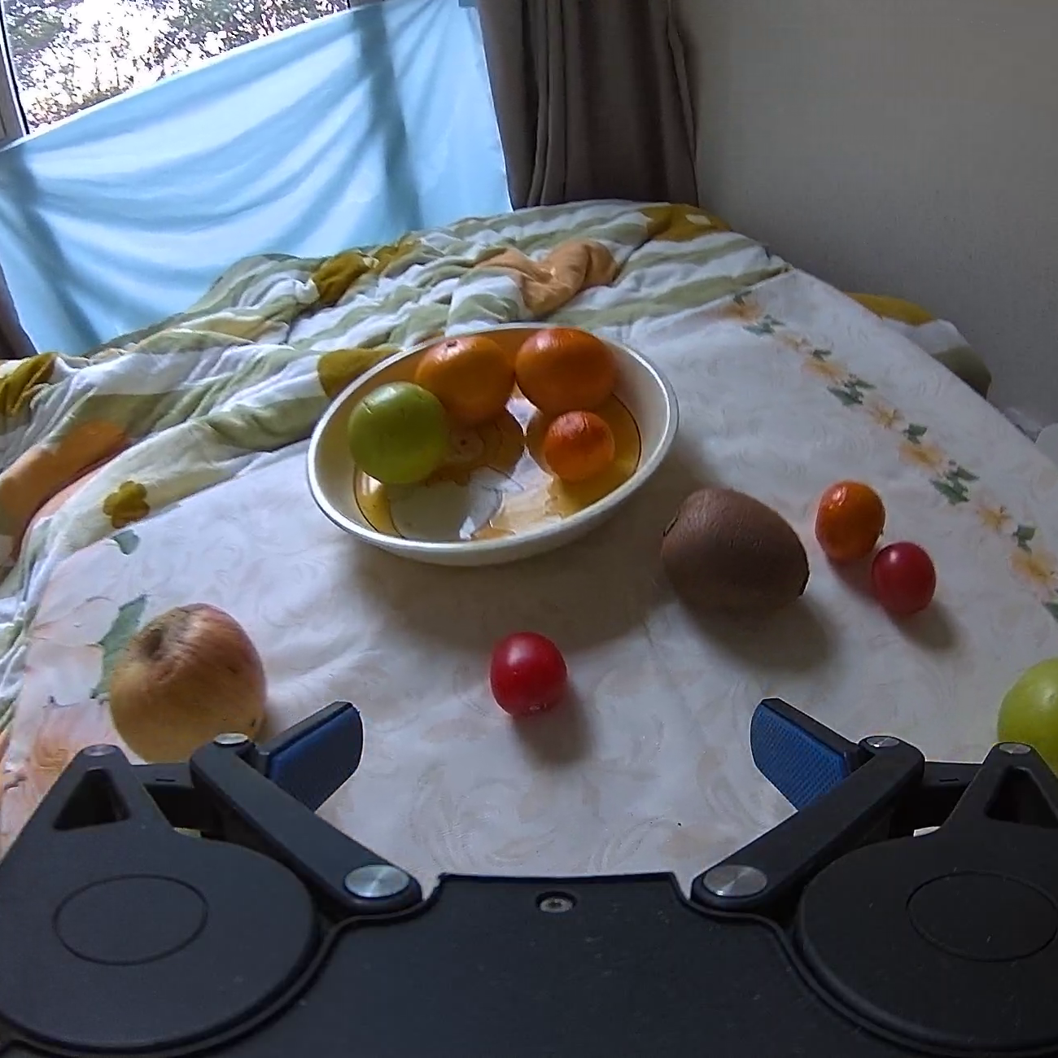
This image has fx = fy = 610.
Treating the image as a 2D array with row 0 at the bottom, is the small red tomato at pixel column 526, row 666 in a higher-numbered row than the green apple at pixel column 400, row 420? no
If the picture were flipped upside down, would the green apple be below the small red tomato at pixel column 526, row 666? yes
